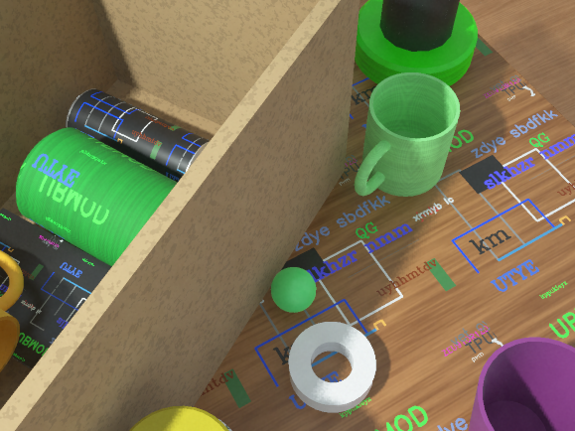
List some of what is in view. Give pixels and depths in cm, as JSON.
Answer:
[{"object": "mug", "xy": [409, 117], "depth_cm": 63.3}, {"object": "ball", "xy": [293, 289], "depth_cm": 53.3}, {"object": "can", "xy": [136, 133], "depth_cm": 59.0}]

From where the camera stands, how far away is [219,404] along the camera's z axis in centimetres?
52.1

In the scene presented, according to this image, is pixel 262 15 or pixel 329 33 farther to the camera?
pixel 262 15

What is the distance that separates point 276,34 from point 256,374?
259 mm

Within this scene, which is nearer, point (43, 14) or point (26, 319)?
point (26, 319)

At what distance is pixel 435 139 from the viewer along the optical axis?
552mm

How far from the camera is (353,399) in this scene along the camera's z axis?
1.647ft

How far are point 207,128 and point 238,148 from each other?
28.0 centimetres

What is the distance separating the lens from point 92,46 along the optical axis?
635mm

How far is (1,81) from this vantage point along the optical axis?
551 mm

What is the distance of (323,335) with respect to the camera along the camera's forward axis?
529 mm

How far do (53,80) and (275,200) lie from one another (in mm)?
255

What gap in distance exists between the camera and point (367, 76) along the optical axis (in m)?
0.686

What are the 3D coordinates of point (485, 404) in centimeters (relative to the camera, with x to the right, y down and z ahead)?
(14.5, 13.9, 50.8)

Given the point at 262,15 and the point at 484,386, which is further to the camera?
the point at 262,15

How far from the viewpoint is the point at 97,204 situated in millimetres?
507

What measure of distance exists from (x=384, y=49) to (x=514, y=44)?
1.116 meters

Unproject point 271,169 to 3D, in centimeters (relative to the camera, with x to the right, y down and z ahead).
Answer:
(-1.0, -3.0, 45.0)
